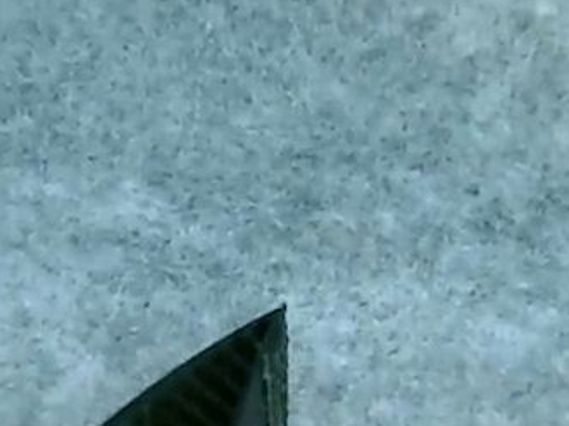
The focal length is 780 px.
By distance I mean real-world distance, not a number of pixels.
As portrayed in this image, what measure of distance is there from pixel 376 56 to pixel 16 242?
0.07 metres

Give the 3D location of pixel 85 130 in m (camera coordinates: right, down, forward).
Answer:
(-0.031, -0.013, 0.124)

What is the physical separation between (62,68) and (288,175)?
38 mm

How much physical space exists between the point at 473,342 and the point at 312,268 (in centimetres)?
3.0

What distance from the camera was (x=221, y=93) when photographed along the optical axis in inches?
4.79

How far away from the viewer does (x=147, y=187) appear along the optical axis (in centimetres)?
12.6

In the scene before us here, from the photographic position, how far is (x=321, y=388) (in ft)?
0.43

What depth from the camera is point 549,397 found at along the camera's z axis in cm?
12.9

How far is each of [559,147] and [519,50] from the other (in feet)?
0.05

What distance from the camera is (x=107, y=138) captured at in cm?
12.4

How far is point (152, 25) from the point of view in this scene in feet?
0.39

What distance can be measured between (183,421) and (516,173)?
63mm

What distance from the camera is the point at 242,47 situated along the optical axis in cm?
12.0

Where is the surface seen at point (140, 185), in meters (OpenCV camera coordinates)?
(-0.023, -0.004, 0.126)

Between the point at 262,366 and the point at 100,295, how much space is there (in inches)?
1.35

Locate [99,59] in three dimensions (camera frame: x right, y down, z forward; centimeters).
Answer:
(-2.8, -2.3, 12.2)

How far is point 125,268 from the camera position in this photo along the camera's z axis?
0.13m

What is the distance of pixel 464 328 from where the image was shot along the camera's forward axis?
5.01 inches
